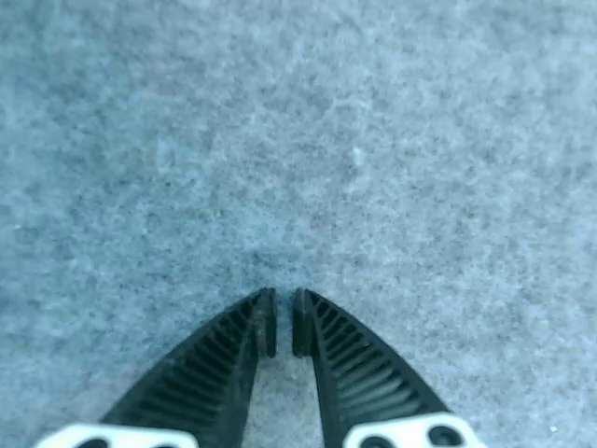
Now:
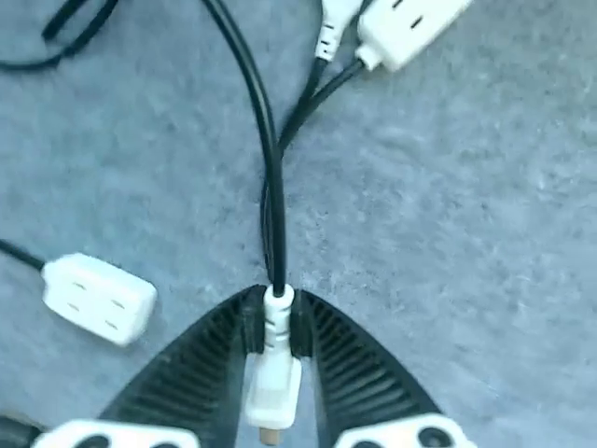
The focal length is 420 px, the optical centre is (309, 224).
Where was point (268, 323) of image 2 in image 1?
moved
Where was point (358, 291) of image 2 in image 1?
[40, 161]
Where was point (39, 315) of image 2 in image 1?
out of view
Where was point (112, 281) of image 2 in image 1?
out of view
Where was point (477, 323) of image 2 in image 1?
[289, 206]
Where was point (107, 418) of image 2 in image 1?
on the gripper
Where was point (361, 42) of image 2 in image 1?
out of view
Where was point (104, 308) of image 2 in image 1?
out of view
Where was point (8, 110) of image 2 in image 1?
out of view
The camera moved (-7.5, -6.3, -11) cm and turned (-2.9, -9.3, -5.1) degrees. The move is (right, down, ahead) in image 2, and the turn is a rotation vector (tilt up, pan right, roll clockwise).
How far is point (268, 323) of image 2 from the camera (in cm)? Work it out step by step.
Same point in image 1: it moved, so can't triangulate
Depth by eye: about 12.2 cm
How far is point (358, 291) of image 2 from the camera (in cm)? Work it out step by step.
Same point in image 1: (40, 161)
Lens distortion: small
With the camera's turn undone = (40, 161) rotated by (2.9, 9.3, 5.1) degrees = (133, 126)
Disparity in x = 133 - 358 = -225 px
Pixels from centre = 133 - 309 = -176 px
Depth = (focal length * move right - pixels from centre * move ahead) / disparity = (420 * (-7.5) - (-176) * (-11)) / (-225) = (-3150 - 1936) / (-225) = -5086 / (-225) = 22.6 cm
